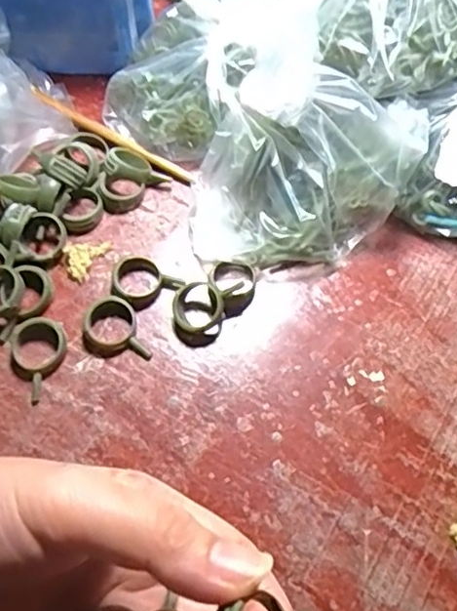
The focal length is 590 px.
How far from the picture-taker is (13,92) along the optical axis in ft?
0.919

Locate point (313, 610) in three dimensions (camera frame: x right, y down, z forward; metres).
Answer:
(0.033, 0.112, 0.241)

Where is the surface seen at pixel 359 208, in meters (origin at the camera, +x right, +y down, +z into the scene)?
(0.066, -0.049, 0.291)

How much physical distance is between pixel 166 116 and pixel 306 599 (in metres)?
0.225

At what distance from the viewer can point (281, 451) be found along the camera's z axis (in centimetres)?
26.3

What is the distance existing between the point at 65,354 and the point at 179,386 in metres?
0.053

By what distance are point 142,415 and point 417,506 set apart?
0.395 ft

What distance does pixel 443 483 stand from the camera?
0.847 ft

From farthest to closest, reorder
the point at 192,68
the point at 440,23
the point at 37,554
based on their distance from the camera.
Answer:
the point at 192,68 > the point at 440,23 > the point at 37,554

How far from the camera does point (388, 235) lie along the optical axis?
30.6 centimetres

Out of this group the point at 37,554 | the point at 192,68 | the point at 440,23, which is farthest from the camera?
the point at 192,68

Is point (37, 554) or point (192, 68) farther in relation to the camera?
point (192, 68)

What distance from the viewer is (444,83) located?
10.85 inches

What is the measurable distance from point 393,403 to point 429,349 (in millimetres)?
32

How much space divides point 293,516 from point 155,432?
0.218ft

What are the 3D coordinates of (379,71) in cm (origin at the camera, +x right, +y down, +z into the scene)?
(7.3, -11.3, 27.1)

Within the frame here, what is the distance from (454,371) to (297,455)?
0.083m

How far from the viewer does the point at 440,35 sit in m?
0.263

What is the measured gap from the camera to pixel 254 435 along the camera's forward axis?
26.5 cm

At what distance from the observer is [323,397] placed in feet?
0.892

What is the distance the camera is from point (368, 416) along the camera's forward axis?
10.58 inches

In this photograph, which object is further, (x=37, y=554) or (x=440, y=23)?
(x=440, y=23)
